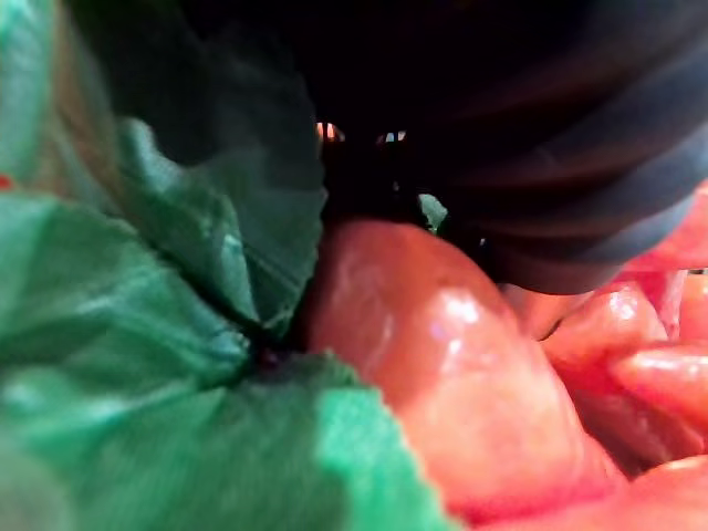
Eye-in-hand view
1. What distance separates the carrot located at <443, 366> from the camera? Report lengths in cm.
About 5.5 cm.
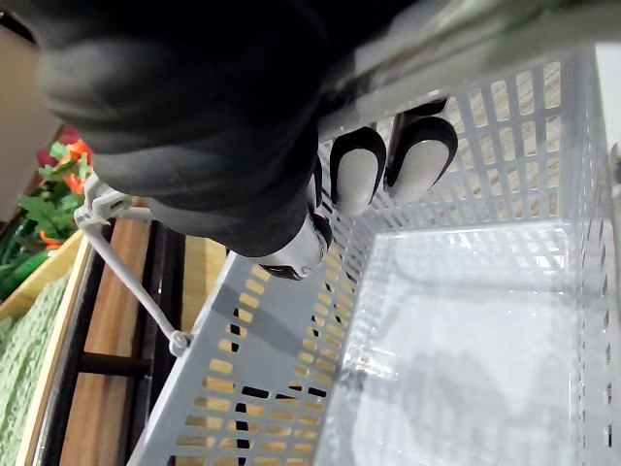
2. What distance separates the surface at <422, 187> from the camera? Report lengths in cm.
About 10.3 cm.
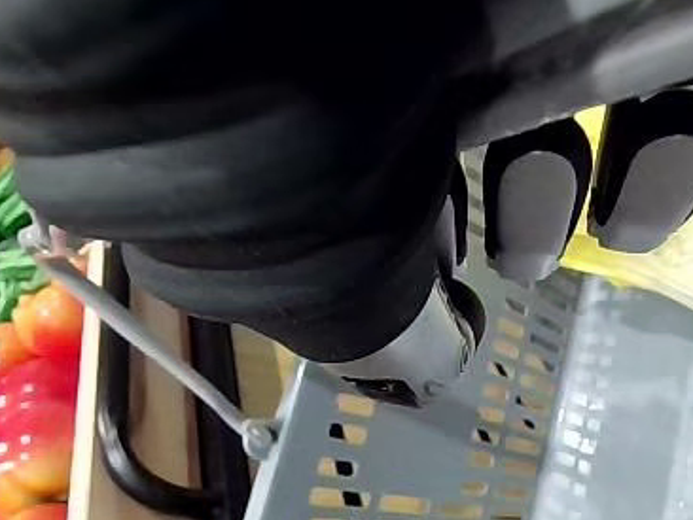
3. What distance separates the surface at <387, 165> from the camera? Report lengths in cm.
About 6.6 cm.
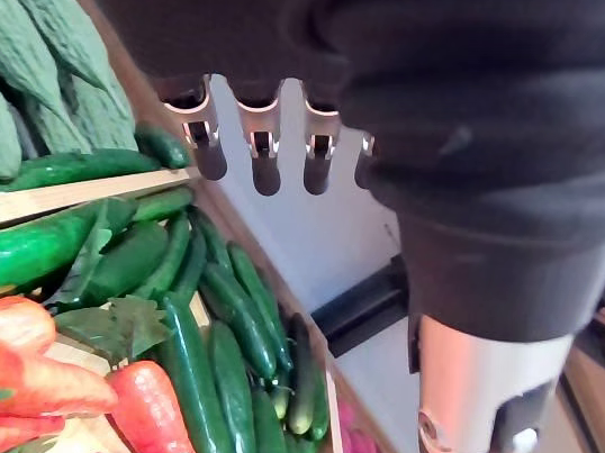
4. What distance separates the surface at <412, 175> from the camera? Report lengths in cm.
About 6.3 cm.
